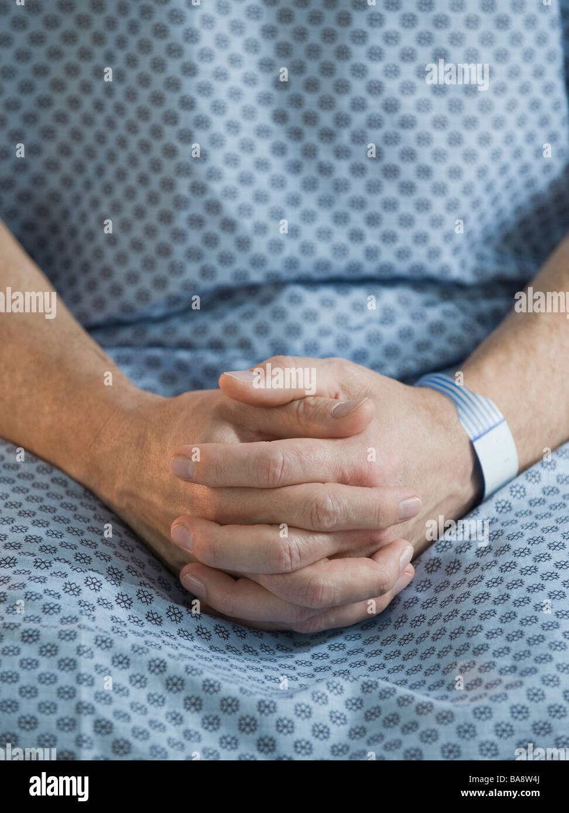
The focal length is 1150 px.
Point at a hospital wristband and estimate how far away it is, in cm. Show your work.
Position in the image: (480, 431)
Opposite edges: (441, 372), (511, 478)
Span in pixels = √((511 - 441)² + (478 - 372)²) = 127 px
Actual span ≈ 5.8 cm
Distance = focal length · actual span / span in pixels = 1150 · 5.8 / 127 = 52.5 cm
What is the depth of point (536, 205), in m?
0.614
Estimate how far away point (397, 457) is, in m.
0.497
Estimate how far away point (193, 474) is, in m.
0.483
